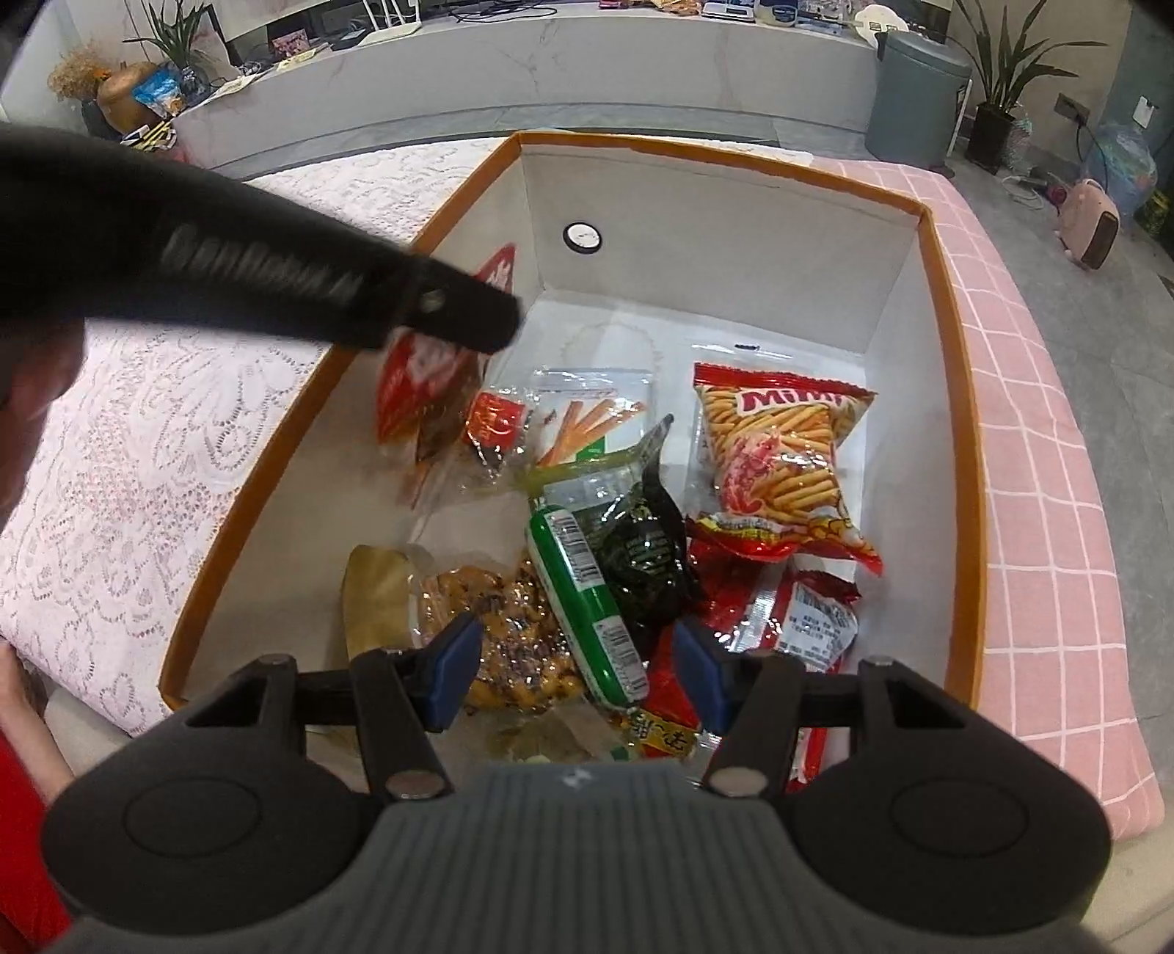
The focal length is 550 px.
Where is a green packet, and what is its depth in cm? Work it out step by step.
Position in the image: (588, 624)
Endpoints: (557, 619), (611, 595)
Size in the image = sqrt((611 - 557)^2 + (619 - 595)^2) = 59 px
Actual size: about 2.2 cm
Depth = focal length * actual size / size in the image = 550 * 2.2 / 59 = 20.5 cm
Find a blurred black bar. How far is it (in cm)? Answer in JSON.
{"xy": [470, 316], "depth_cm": 11.9}
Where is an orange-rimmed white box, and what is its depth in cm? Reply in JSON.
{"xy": [734, 158], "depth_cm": 21.9}
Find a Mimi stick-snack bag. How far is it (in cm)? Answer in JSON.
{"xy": [786, 456], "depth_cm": 19.5}
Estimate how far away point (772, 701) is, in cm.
7.7
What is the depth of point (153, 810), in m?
0.040
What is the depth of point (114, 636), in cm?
24.9
